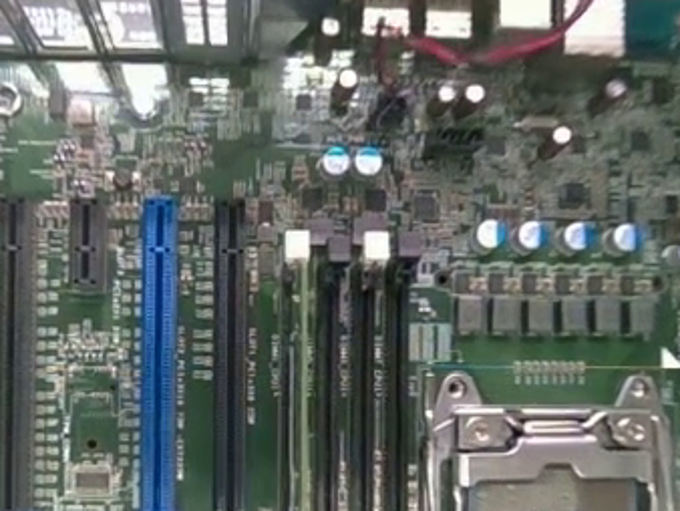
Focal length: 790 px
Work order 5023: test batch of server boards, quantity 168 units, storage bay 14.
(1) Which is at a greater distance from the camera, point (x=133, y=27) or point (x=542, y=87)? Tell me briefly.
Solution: Point (x=542, y=87), I'd say.
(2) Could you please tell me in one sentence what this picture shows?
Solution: It shows a close view of a green computer circuit board with expansion slots, memory slots, small electronic components and part of a metal processor socket.
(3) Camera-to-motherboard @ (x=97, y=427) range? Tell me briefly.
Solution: About 22.1 centimetres.
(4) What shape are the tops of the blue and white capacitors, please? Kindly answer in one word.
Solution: Round
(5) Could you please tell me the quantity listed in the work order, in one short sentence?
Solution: The quantity listed is 168 units.
